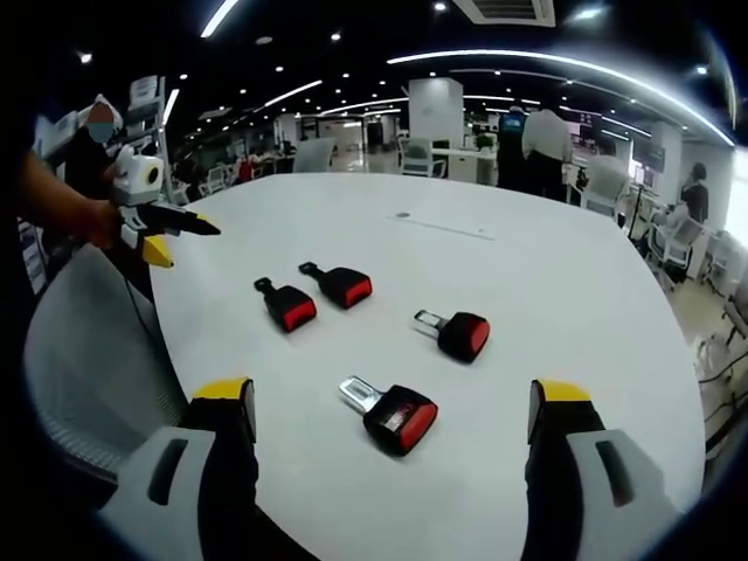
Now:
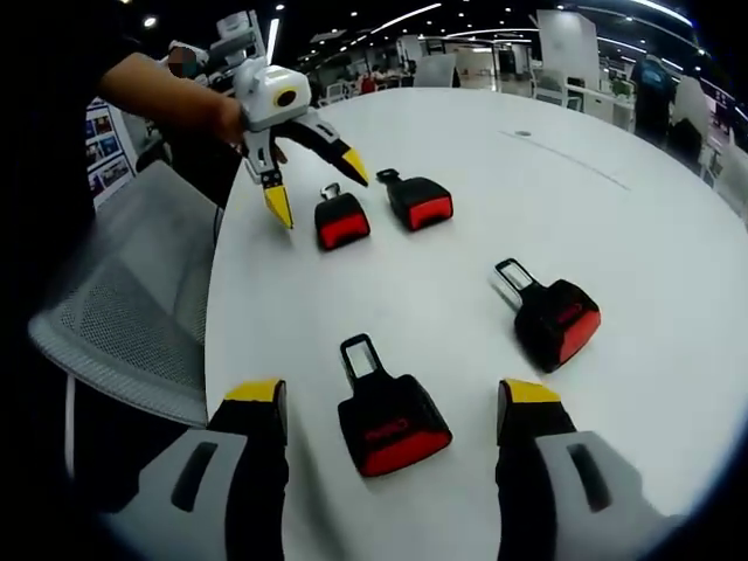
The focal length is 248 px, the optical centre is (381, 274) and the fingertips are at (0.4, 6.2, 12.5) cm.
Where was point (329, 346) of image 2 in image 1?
[324, 396]
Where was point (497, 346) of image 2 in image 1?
[432, 359]
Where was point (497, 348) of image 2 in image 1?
[432, 360]
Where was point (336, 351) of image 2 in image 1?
[333, 395]
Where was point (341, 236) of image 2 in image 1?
[298, 319]
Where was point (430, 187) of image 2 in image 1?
[352, 274]
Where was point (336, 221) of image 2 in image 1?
[292, 309]
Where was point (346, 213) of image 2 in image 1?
[299, 301]
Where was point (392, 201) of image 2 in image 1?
[322, 288]
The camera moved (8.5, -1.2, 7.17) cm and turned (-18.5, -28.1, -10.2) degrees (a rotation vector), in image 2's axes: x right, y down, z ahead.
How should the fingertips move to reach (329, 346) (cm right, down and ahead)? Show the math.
In image 1: (324, 396)
Lens distortion: large, but it mostly cancels out here
With the camera's turn undone = (324, 396) rotated by (18.5, 28.1, 10.2) degrees = (436, 306)
Parallax in x = 436 - 329 = 107 px
Pixels from centre = 436 - 381 = 55 px
Depth = (focal length · move right - pixels from centre · move ahead) / parallax = (248 · 8.5 - 55 · 7.17) / 107 = (2108 - 394.35) / 107 = 1713.65 / 107 = 16.0 cm
Right of the camera ≈ -3.6 cm
Down from the camera ≈ 4.9 cm
From the fingertips = (right, down, depth) - fingertips = (-3.6, 4.9, 16.0) - (0.4, 6.2, 12.5) = (-4.0, -1.3, 3.5) cm
Between the fingers? no
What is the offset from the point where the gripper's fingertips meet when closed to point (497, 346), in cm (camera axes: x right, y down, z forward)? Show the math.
In image 1: (432, 359)
Lens distortion: too large to triangulate
Depth ≈ 14.0 cm
Right of the camera ≈ 7.3 cm
Down from the camera ≈ 4.6 cm
From the fingertips = (right, down, depth) - fingertips = (7.3, 4.6, 14.0) - (0.4, 6.2, 12.5) = (6.9, -1.6, 1.5) cm
Between the fingers? no
